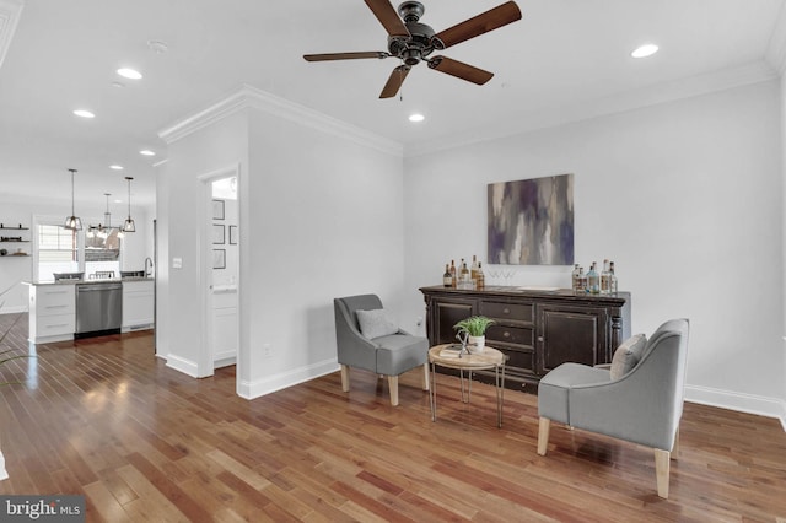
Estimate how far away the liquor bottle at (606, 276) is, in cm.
368.6
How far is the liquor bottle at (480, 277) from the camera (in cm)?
455.9
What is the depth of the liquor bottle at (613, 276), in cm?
367.4
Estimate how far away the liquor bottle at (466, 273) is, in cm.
473.6
